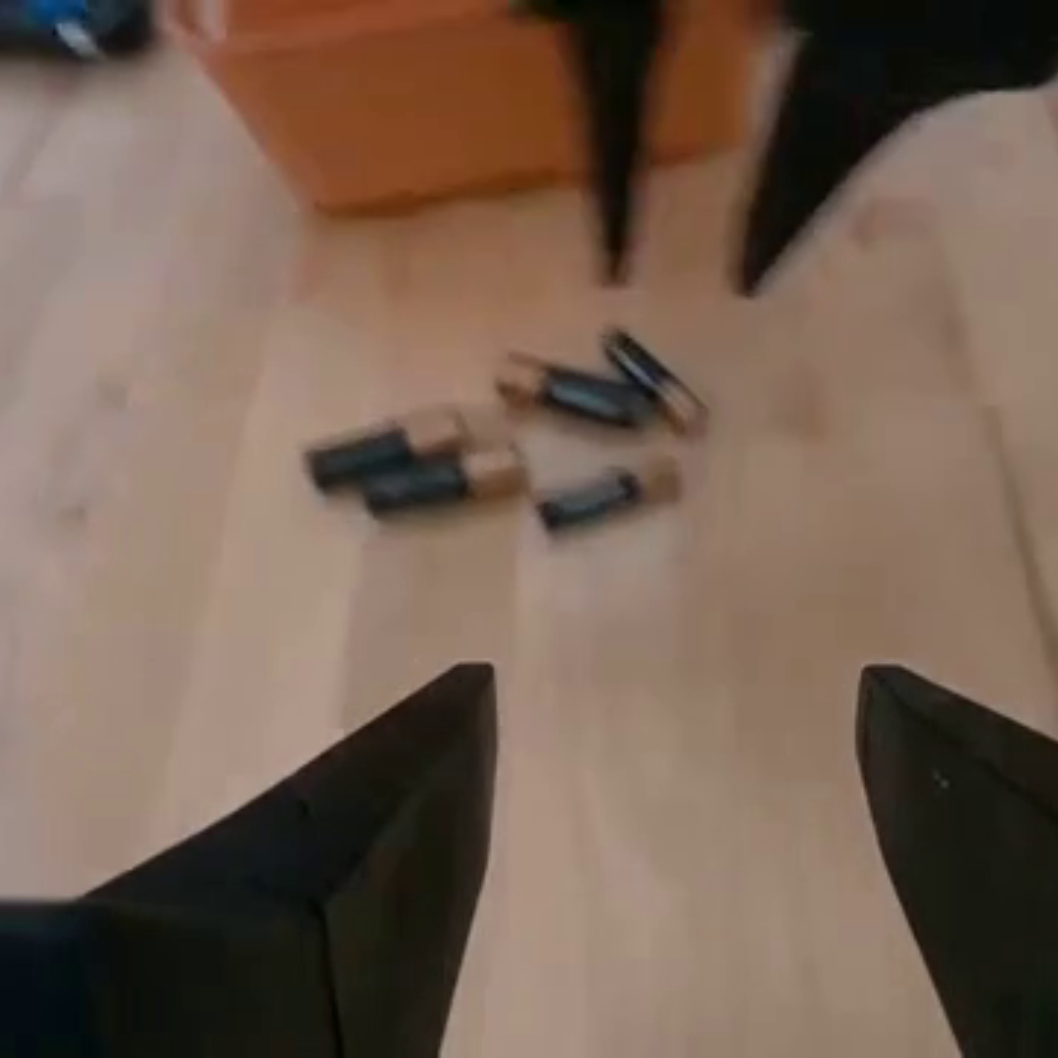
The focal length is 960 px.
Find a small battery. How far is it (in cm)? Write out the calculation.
Pixel: (645, 483)
Opposite edges: (538, 514), (677, 474)
Span in the image = sqrt((677 - 538)^2 + (514 - 474)^2) = 145 px
Physical span: about 4.4 cm
Depth = focal length * physical span / span in the image = 960 * 4.4 / 145 = 29.1 cm
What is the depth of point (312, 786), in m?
0.072
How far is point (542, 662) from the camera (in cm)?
26.6
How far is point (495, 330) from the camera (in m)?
0.331
